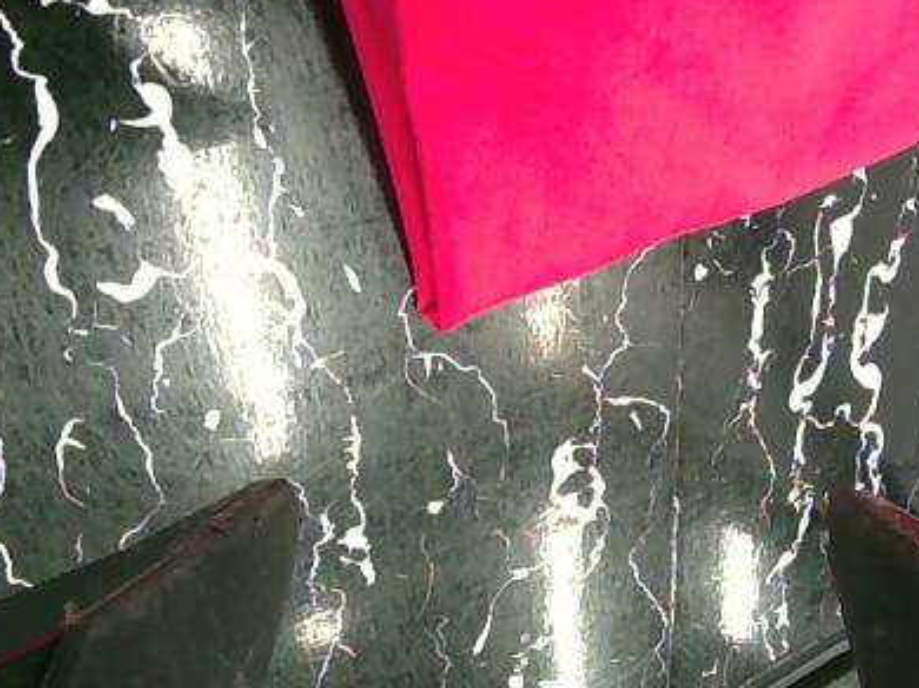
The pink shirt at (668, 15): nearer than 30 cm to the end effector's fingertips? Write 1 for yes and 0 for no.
1
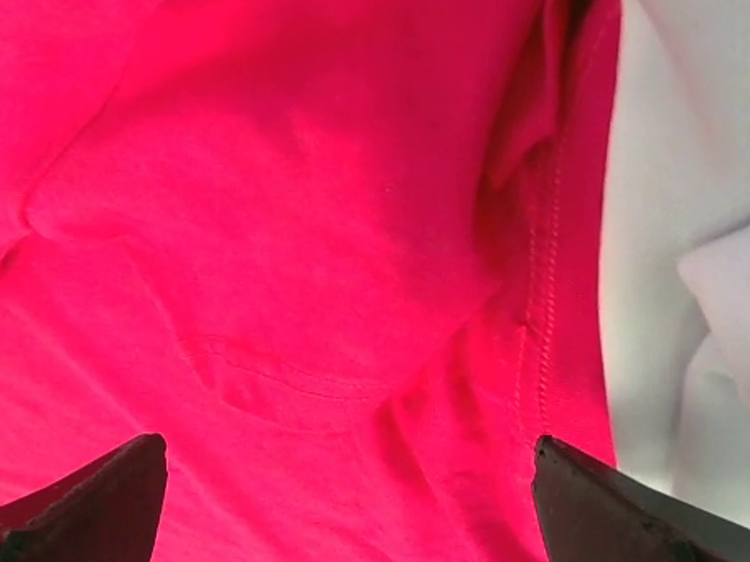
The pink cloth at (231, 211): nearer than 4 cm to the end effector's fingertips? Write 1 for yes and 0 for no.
0
